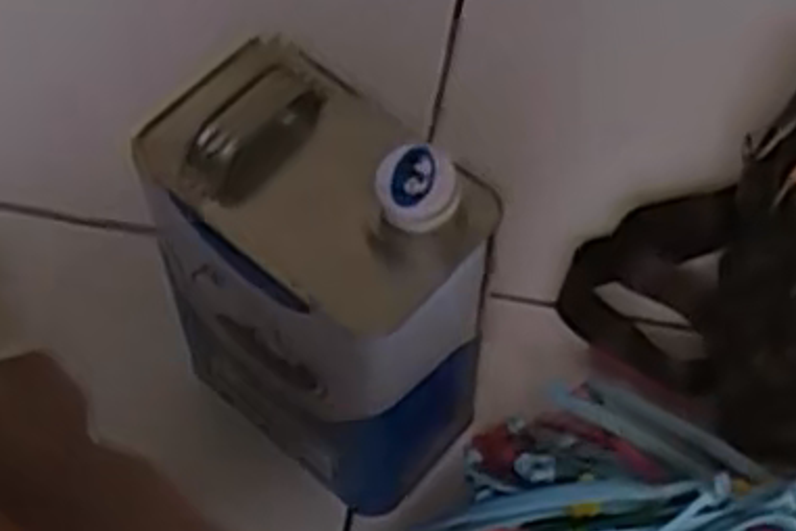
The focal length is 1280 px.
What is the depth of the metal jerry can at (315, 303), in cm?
70.8
